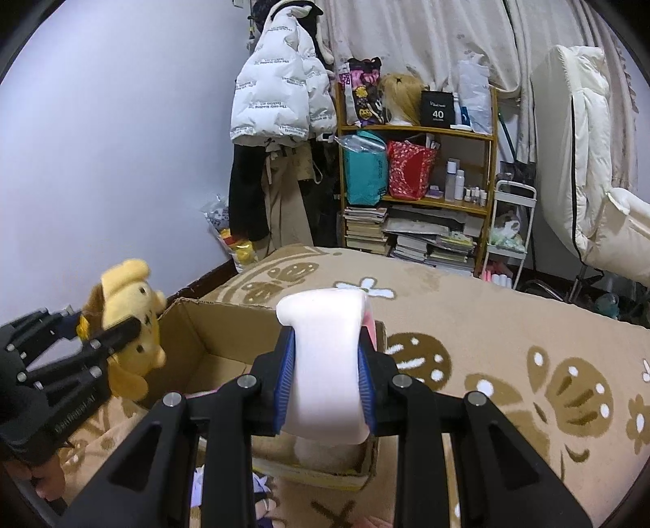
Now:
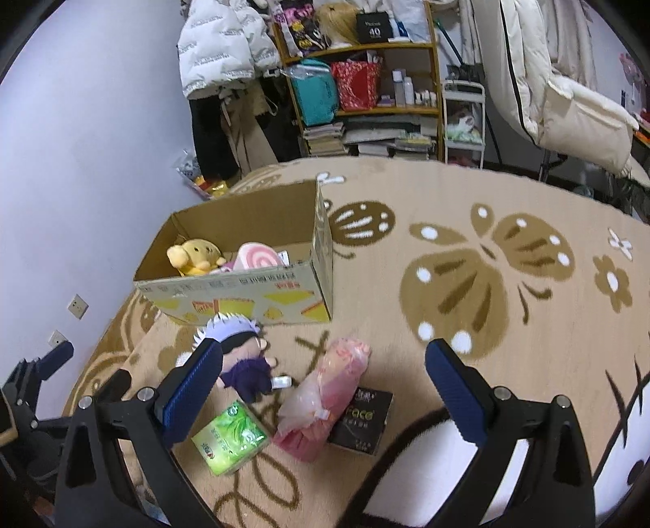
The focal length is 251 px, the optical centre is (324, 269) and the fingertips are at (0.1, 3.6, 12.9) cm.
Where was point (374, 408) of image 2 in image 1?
out of view
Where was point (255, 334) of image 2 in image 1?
[264, 495]
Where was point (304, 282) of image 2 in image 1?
[351, 481]
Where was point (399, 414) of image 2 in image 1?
out of view
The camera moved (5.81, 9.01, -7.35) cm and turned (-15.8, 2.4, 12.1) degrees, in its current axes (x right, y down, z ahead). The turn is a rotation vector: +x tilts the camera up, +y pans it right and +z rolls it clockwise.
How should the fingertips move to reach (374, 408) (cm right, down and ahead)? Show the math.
Match in image 1: out of view, so can't triangulate
Depth ~ 20.2 cm
Right of the camera ~ 4.7 cm
Down from the camera ~ 12.8 cm
From the fingertips = (right, down, depth) - fingertips = (4.7, 12.8, 20.2) - (0.1, 3.6, 12.9) = (4.6, 9.2, 7.3) cm
Is that point where the fingertips would close? no
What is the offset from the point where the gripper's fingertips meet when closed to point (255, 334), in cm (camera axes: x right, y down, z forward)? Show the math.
Match in image 1: (264, 495)
Lens distortion: too large to triangulate
Depth ~ 27.9 cm
Right of the camera ~ -8.0 cm
Down from the camera ~ 7.6 cm
From the fingertips = (right, down, depth) - fingertips = (-8.0, 7.6, 27.9) - (0.1, 3.6, 12.9) = (-8.1, 4.0, 15.0) cm
Is that point where the fingertips would close? no
